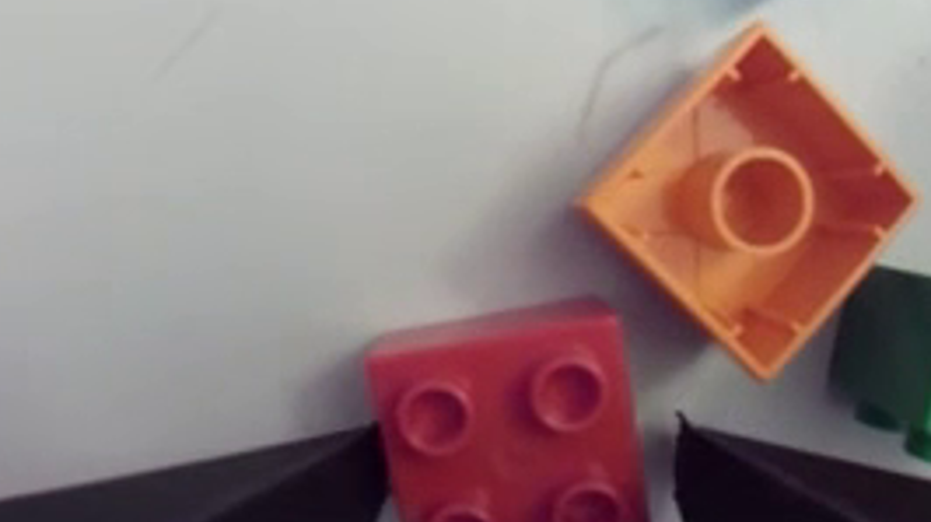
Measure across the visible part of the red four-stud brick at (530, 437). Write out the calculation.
True size ≈ 3.1 cm
Endpoints: (387, 463), (635, 418)
Size in the image = √((635 - 387)² + (463 - 418)²) = 252 px
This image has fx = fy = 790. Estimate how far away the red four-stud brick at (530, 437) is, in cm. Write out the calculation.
Distance = focal length × true size / size in the image = 790 × 3.1 / 252 = 9.7 cm
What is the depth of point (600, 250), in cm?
11.3
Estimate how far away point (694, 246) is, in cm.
10.1
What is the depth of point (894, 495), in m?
0.064
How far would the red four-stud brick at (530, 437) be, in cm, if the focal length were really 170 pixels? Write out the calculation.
Distance = focal length × true size / size in the image = 170 × 3.1 / 252 = 2.1 cm
